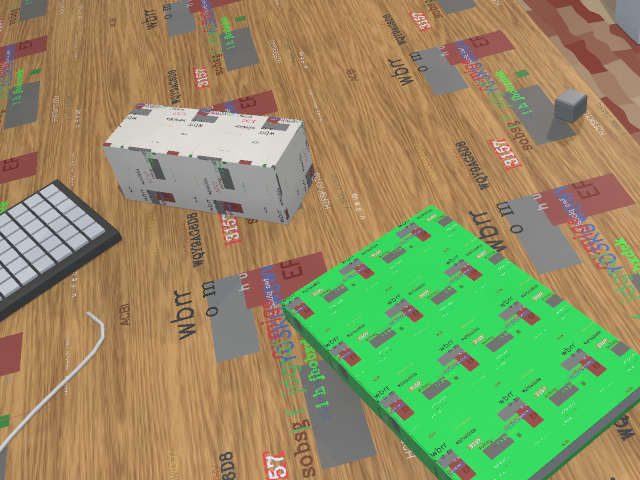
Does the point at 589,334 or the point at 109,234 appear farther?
the point at 109,234

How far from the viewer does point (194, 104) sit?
3.086 ft

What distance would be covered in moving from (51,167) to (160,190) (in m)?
0.175

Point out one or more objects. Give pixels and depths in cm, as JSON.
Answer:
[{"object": "block", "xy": [570, 105], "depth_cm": 79.0}]

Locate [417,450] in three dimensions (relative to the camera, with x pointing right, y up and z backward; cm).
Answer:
(6.9, -14.8, -56.2)

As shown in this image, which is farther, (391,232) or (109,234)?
(109,234)

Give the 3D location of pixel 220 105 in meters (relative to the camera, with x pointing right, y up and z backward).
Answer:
(-0.116, 0.157, -0.930)

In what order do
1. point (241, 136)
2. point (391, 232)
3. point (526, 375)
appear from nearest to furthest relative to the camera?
point (526, 375), point (391, 232), point (241, 136)

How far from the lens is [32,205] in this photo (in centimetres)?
82.6

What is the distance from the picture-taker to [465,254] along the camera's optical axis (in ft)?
2.197

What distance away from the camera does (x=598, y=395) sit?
55.6cm

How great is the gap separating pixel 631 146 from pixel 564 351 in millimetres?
276

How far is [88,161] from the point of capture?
0.894m

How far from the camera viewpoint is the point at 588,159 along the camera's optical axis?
76.2cm

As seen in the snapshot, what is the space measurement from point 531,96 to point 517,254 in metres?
0.232

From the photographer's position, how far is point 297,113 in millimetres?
894

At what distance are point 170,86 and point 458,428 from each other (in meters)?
0.599

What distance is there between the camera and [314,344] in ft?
2.120
